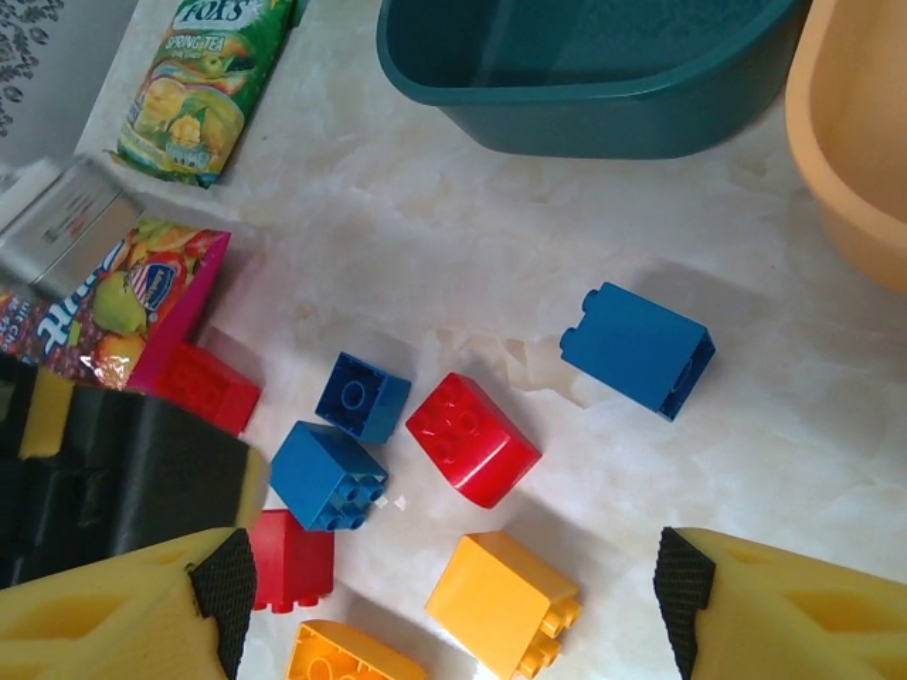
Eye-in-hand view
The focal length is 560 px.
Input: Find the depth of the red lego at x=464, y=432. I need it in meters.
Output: 0.223
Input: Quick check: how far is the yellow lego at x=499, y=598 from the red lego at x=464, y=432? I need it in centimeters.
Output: 6.3
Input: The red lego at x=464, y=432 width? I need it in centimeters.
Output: 3.4
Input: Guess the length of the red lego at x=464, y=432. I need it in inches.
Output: 2.0
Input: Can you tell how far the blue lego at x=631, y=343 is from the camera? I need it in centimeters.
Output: 18.6
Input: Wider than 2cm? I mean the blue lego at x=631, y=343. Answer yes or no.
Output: Yes
